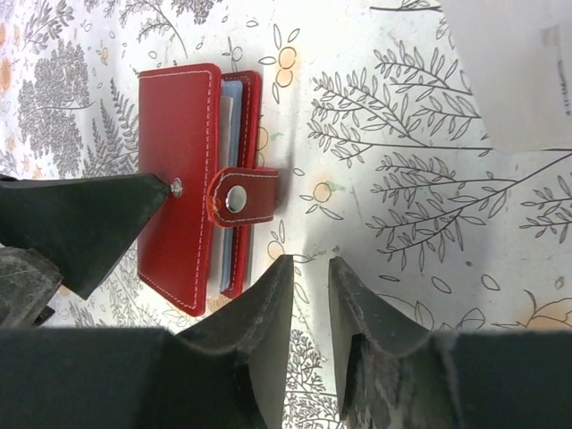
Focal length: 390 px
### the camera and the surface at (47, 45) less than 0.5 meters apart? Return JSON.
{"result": true}

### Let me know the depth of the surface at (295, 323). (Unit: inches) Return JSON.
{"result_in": 6.6}

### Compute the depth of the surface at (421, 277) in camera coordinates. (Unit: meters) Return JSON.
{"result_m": 0.129}

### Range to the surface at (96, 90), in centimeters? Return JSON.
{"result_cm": 27.5}

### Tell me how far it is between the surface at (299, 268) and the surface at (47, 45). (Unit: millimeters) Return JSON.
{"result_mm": 302}

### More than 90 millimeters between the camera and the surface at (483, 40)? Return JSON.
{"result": false}

